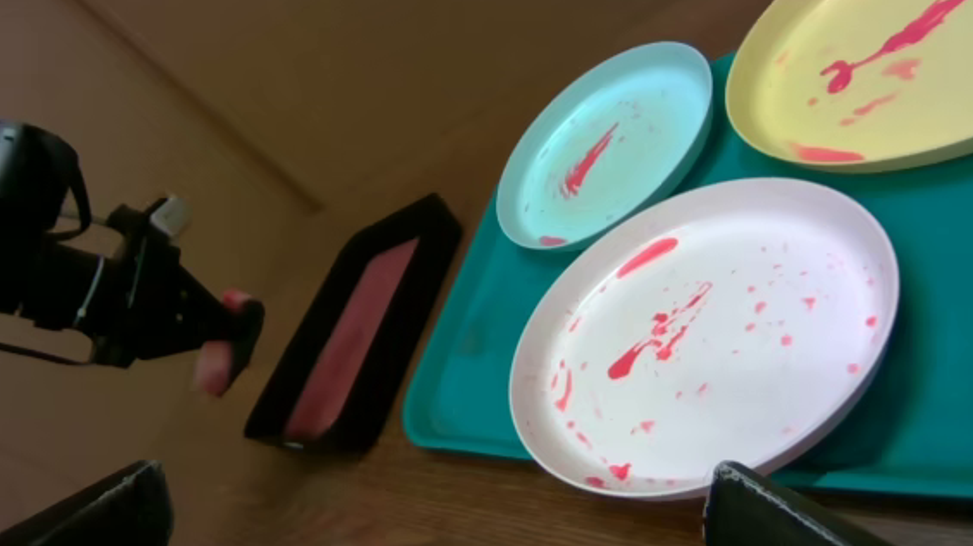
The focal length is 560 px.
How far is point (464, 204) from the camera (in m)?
0.609
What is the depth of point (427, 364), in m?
0.438
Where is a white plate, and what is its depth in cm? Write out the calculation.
Location: (737, 286)
Edge pixels: (511, 408), (898, 272)
Size in pixels = √((898 − 511)² + (408 − 272)²) = 410 px
Actual size ≈ 18.1 cm
Distance from the camera = focal length × actual size ÷ size in pixels = 560 × 18.1 ÷ 410 = 24.7 cm
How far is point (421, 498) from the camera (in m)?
0.371
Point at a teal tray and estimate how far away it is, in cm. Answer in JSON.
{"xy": [910, 445], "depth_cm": 19.4}
